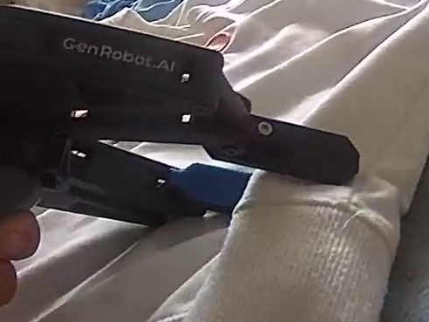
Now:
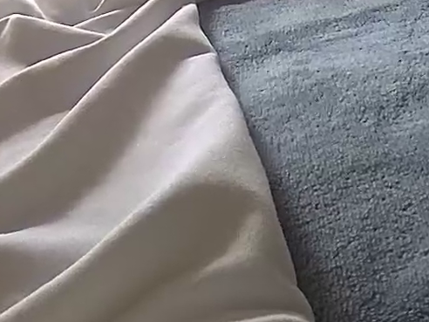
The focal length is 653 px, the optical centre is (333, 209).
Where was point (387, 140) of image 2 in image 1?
out of view
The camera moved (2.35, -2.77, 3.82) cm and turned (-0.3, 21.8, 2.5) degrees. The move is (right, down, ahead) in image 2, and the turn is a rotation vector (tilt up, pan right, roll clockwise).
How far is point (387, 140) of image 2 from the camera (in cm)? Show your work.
Match in image 1: out of view, so can't triangulate
Depth by eye ≈ 23.5 cm
